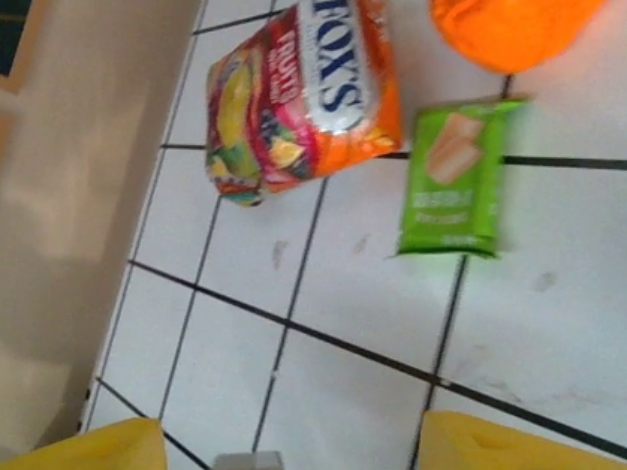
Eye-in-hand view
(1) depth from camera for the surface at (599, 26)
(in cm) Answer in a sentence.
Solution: Looking through the camera, the surface at (599, 26) is about 24 centimetres away.
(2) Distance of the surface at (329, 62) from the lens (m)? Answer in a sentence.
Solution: The estimated depth of the surface at (329, 62) from the camera is 0.30 metres.
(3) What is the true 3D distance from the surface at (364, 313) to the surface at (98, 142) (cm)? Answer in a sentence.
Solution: The distance separating the surface at (364, 313) and the surface at (98, 142) is roughly 35 centimetres.
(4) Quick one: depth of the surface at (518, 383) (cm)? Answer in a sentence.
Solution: The camera sees the surface at (518, 383) at a depth of 24 centimetres.
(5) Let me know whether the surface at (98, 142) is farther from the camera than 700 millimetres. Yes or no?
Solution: No
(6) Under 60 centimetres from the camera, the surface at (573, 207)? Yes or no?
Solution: Yes
